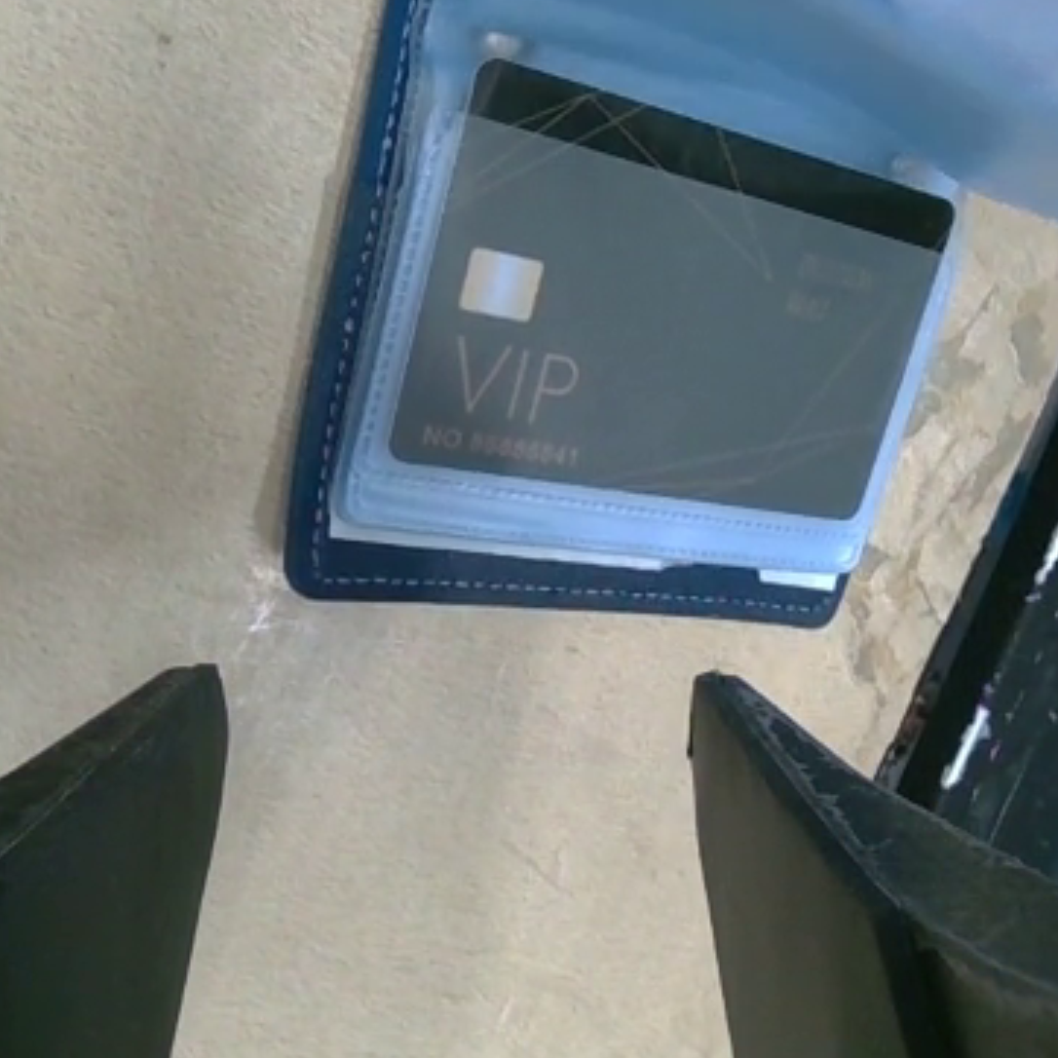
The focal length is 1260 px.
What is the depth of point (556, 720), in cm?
21.1
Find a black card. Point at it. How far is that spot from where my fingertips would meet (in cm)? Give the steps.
Where the fingertips would meet: pixel (451, 696), depth ≈ 14.8 cm
Black card: pixel (676, 296), depth ≈ 18.1 cm
Forward = object depth − fingertip depth = 18.1 − 14.8 = 3.3 cm
Right of the fingertips ≈ 3.1 cm
Down from the fingertips ≈ -5.2 cm
Total distance = √(forward² + right² + down²) = √(3.3² + 3.1² + (-5.2)²) = 6.9 cm
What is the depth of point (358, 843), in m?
0.20
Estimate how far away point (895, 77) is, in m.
0.17
